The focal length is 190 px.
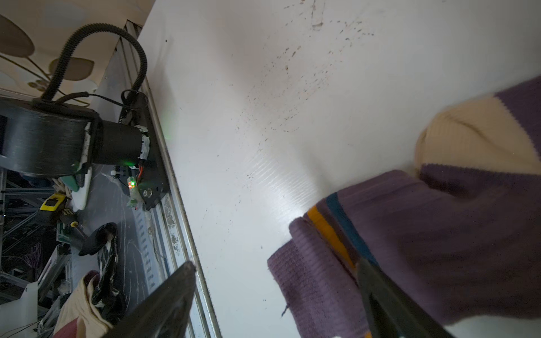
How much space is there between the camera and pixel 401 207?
11.8cm

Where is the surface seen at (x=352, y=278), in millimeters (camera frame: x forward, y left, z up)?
(123, -49, -69)

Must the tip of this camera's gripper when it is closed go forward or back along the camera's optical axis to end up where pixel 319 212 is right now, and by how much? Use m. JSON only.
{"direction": "forward", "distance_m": 0.053}

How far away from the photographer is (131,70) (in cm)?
40.0

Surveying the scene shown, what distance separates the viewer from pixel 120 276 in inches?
13.70

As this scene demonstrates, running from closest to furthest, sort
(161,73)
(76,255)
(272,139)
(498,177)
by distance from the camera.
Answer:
(498,177)
(272,139)
(161,73)
(76,255)

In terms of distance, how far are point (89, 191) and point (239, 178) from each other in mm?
518

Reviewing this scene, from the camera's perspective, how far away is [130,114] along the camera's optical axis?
34.2 cm

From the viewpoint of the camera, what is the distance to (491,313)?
9.6 centimetres

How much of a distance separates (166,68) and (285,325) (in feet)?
1.25

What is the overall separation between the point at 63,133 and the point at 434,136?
1.190 ft

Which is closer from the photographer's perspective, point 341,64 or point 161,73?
point 341,64

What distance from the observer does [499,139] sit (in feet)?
0.34

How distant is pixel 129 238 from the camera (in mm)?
341

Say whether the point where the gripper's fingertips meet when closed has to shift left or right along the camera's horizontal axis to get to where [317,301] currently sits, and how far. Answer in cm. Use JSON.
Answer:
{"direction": "right", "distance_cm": 3.2}

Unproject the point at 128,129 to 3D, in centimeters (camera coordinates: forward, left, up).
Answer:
(28.9, 22.8, 5.0)

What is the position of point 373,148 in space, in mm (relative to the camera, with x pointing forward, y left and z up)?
(144, -73, 11)

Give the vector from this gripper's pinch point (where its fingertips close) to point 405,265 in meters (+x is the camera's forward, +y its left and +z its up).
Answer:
(0.021, -0.079, -0.007)

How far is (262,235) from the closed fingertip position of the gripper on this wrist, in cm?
9.9

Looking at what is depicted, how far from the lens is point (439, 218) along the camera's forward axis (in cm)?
10.8

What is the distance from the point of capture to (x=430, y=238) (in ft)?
0.36

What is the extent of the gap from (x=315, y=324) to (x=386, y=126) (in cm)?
15.0

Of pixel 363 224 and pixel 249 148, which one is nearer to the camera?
pixel 363 224

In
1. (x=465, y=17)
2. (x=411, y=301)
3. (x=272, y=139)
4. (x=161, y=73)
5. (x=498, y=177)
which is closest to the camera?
(x=411, y=301)

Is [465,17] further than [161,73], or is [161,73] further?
[161,73]

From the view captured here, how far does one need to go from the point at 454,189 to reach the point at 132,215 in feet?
1.44

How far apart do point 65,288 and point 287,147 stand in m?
0.75
